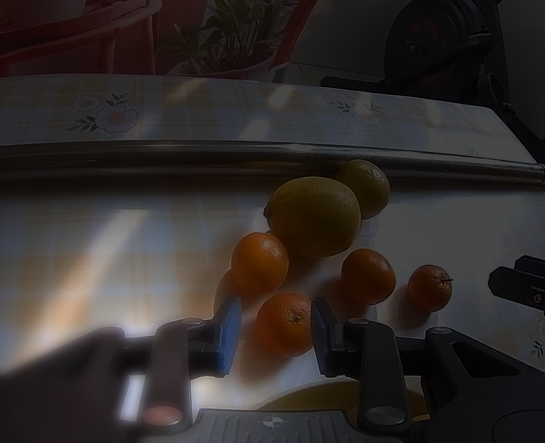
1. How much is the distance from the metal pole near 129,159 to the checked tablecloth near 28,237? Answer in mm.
Approx. 91 millimetres
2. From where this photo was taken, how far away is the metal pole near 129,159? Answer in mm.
Approx. 254 millimetres
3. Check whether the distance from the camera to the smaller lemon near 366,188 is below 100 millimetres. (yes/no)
No
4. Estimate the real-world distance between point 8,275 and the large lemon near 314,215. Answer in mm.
Approx. 203 millimetres
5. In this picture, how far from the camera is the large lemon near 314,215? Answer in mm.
Approx. 240 millimetres
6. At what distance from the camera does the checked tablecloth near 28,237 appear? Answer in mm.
Approx. 217 millimetres
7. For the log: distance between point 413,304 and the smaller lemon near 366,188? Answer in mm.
Approx. 96 millimetres
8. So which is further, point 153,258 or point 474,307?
Point 474,307
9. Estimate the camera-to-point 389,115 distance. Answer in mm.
Approx. 438 millimetres
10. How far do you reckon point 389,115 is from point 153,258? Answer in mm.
Approx. 337 millimetres
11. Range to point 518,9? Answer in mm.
Approx. 994 millimetres
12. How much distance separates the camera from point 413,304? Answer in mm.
Approx. 268 millimetres
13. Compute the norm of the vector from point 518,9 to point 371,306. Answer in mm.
Approx. 1376 millimetres
